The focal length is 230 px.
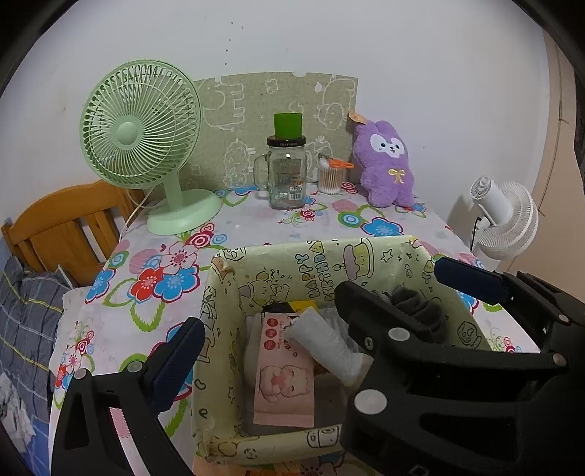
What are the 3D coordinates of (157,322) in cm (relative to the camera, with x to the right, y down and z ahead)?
(-17.2, 8.4, 23.6)

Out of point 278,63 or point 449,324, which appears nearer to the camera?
point 449,324

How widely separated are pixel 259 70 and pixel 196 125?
0.787ft

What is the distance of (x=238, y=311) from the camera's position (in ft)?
0.689

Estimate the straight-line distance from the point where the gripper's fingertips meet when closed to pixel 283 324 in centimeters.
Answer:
4.5

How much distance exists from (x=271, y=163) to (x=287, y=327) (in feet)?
1.034

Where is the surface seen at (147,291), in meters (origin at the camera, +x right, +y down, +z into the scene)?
(-0.214, 0.052, 0.273)

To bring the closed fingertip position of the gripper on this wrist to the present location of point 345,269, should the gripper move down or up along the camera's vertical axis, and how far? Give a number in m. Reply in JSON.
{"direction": "up", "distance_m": 0.022}

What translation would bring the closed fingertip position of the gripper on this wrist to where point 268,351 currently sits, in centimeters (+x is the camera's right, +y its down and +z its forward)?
(-1.9, 3.4, 2.2)

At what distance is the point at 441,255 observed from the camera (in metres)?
0.335

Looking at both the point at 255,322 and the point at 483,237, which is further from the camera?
the point at 483,237

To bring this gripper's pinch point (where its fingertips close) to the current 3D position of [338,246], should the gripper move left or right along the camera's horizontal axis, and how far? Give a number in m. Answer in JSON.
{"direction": "right", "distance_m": 0.038}

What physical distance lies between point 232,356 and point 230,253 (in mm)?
84

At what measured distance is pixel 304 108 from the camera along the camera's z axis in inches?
17.23

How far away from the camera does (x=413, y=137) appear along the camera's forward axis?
0.501m

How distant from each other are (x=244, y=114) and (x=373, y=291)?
0.453 meters

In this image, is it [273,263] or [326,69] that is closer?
[273,263]

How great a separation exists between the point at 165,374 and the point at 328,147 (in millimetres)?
554

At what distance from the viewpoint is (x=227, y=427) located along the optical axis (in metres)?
0.100

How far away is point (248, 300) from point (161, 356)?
0.142 meters

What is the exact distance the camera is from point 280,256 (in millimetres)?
191

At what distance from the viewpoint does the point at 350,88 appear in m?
0.411

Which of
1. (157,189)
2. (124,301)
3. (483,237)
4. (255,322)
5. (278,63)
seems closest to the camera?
(255,322)

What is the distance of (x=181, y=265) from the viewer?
0.318 meters

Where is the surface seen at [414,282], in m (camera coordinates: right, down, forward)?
(0.117, 0.026, 0.197)

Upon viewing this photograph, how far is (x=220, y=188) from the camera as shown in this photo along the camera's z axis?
21.00 inches

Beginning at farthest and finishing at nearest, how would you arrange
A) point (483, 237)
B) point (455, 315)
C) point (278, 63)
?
point (483, 237)
point (278, 63)
point (455, 315)
